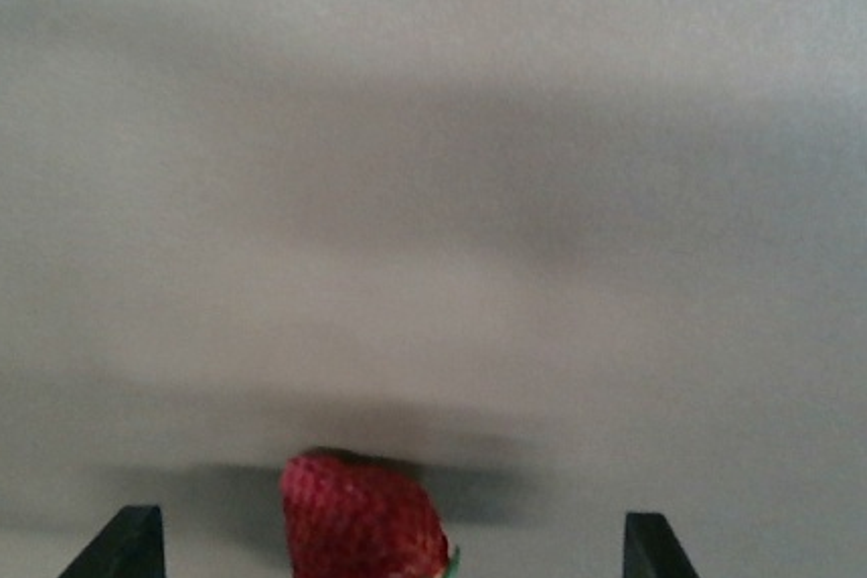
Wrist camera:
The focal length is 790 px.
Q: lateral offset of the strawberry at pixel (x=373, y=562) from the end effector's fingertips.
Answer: Maybe 0.4 cm left.
